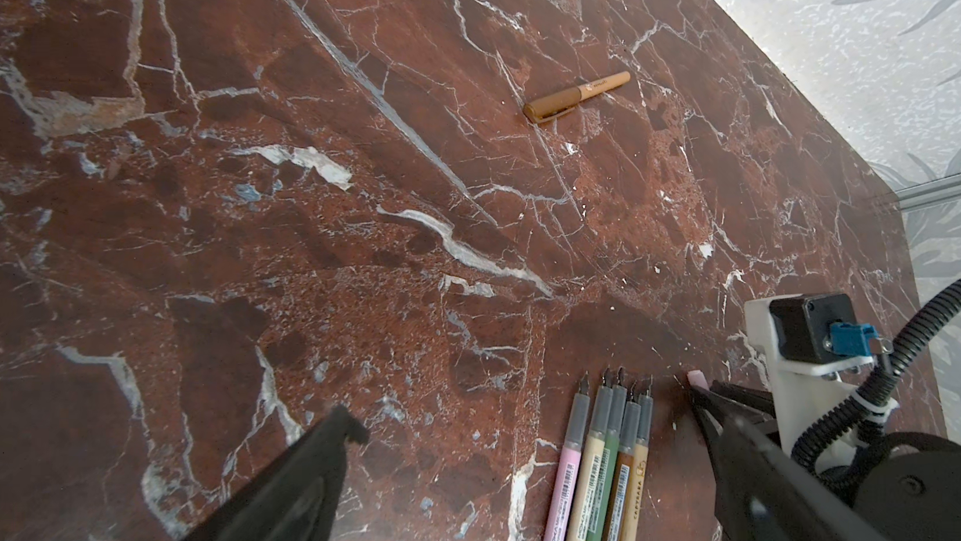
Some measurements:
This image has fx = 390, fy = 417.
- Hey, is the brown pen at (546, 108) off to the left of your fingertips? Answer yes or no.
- No
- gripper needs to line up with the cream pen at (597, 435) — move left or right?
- Right
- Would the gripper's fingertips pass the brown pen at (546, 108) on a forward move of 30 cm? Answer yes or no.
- Yes
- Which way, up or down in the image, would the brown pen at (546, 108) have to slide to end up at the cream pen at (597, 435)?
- Down
